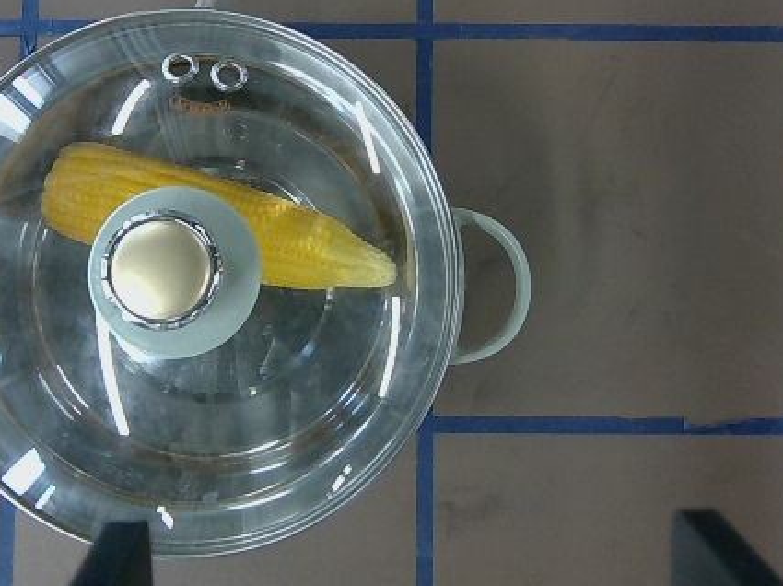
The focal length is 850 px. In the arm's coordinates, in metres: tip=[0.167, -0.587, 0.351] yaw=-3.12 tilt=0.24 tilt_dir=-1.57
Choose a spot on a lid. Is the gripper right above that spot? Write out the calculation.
Lid: at (161, 268)
Spot straight below the gripper: (369, 420)
Error right in the picture ≈ -0.079 m
Error up in the picture ≈ 0.064 m
Picture right, in the arm's axes = (cos(yaw), sin(yaw)) = (cos(-3.12), sin(-3.12)) = (-1.000, -0.022)
Picture up, in the arm's axes = (-sin(yaw), cos(yaw)) = (0.022, -1.000)
Move = error right × picture right + error up × picture up = -0.079 × (-1.000, -0.022) + 0.064 × (0.022, -1.000) = (0.080, -0.062) m
Target = tip + move = (0.167, -0.587) + (0.080, -0.062) = (0.247, -0.649) m
Distance to move = √(0.080² + (-0.062)²) = 0.101 m
Lined up (within 0.02 m)? 0.101 ≥ 0.02, so no
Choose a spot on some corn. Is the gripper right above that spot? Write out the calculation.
Corn: at (280, 238)
Spot straight below the gripper: (369, 420)
Error right in the picture ≈ -0.042 m
Error up in the picture ≈ 0.086 m
Picture right, in the arm's axes = (cos(yaw), sin(yaw)) = (cos(-3.12), sin(-3.12)) = (-1.000, -0.022)
Picture up, in the arm's axes = (-sin(yaw), cos(yaw)) = (0.022, -1.000)
Move = error right × picture right + error up × picture up = -0.042 × (-1.000, -0.022) + 0.086 × (0.022, -1.000) = (0.044, -0.085) m
Target = tip + move = (0.167, -0.587) + (0.044, -0.085) = (0.211, -0.672) m
Distance to move = √(0.044² + (-0.085)²) = 0.096 m
Lined up (within 0.02 m)? 0.096 ≥ 0.02, so no
